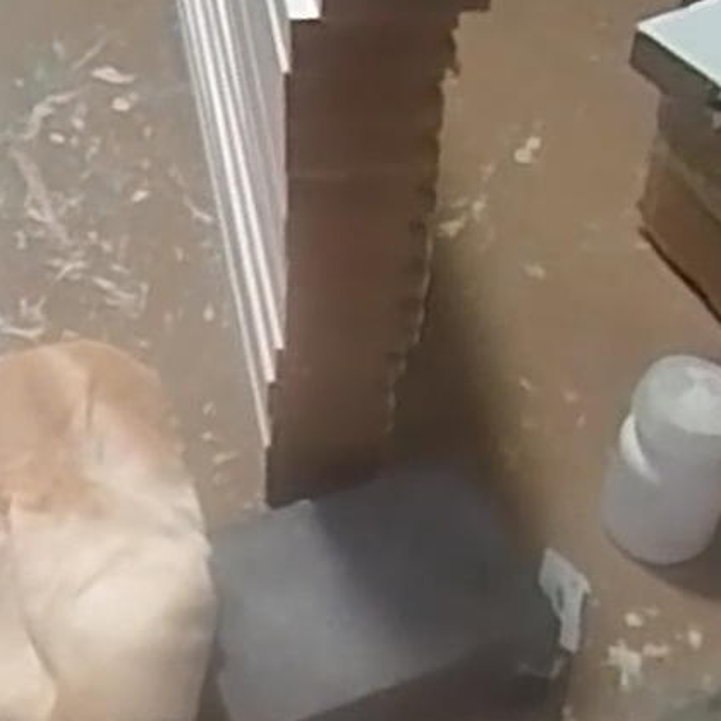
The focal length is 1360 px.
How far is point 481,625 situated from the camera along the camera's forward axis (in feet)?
1.308

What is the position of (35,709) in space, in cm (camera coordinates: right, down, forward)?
(-8.5, 9.1, 36.6)

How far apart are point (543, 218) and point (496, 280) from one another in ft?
0.147

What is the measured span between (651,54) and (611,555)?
0.162 metres

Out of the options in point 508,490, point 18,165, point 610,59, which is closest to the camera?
point 508,490

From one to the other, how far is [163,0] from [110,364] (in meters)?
0.298

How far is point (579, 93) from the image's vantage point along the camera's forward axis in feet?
2.115

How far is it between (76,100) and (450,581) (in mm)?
329

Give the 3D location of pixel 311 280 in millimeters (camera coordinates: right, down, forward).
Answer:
(-13, -22, 370)

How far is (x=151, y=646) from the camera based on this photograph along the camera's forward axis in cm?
36.6

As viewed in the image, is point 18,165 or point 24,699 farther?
point 18,165

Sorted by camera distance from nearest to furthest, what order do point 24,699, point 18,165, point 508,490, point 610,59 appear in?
point 24,699
point 508,490
point 18,165
point 610,59

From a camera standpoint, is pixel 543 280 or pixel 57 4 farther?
pixel 57 4

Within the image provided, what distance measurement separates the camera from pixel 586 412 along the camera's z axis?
0.492 m

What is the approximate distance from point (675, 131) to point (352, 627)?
9.03 inches

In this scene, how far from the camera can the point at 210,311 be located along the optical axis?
0.528 m

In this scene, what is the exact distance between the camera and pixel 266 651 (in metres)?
0.391

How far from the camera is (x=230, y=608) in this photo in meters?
0.403

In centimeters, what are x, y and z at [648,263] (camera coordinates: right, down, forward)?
(11.8, -4.0, 55.5)

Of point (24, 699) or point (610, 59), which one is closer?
point (24, 699)

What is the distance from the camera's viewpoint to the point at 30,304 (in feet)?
1.712

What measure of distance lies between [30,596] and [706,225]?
0.286 metres

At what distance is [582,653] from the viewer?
424 mm
